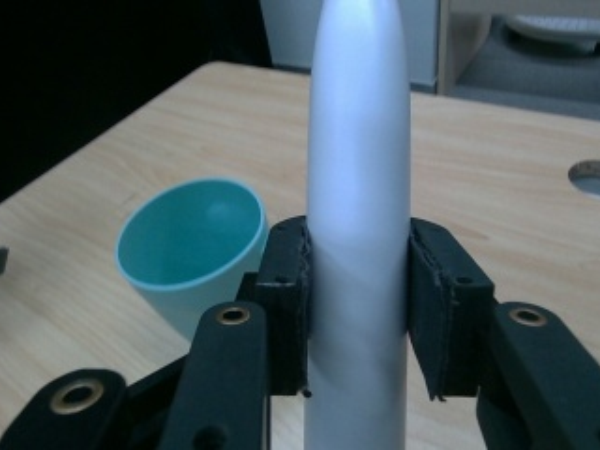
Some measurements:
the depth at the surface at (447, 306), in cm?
7.3 cm
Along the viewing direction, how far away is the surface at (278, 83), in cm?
55.4 cm
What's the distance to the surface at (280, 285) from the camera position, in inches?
2.9 in
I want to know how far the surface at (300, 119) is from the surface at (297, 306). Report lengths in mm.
428 mm
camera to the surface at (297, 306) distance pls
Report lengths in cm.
7.4 cm
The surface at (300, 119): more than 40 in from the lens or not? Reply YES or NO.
NO
